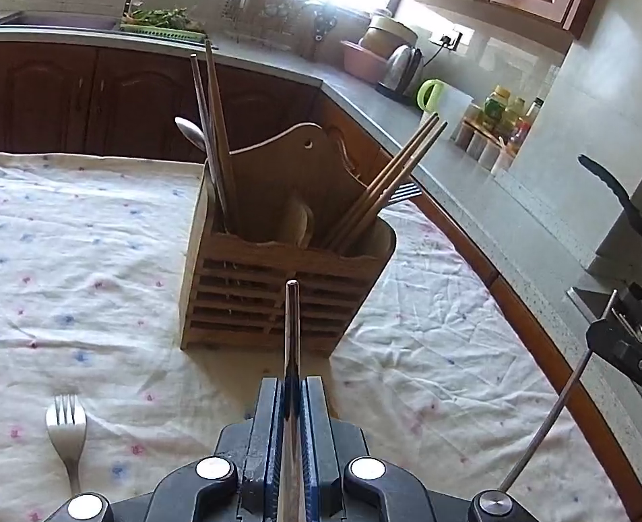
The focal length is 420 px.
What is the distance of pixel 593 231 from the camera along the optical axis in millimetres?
764

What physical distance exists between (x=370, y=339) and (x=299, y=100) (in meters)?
1.064

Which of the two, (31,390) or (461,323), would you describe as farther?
(461,323)

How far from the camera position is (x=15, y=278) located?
0.299m

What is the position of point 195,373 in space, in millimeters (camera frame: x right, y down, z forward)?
(-98, 89, 308)

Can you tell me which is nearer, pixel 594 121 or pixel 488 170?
pixel 594 121

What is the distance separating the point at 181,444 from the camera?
25.6 centimetres

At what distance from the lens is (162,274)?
38.3cm

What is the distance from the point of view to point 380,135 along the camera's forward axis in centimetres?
96.8

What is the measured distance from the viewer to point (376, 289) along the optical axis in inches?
19.58

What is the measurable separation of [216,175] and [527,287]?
0.498m

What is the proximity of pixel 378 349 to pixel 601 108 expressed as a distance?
802mm

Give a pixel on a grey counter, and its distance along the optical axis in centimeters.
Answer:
(496, 205), 83.1 centimeters

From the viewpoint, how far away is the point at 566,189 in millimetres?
838

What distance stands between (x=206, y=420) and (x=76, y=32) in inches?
47.03

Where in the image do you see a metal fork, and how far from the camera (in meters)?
(68, 434), 0.212 meters

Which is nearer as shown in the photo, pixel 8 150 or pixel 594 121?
pixel 594 121

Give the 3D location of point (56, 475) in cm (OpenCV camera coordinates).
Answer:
(-16.4, 13.4, 19.7)

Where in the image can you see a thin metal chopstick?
[292, 326]

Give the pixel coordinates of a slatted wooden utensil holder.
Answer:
[285,272]

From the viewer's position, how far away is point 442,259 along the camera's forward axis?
626 mm
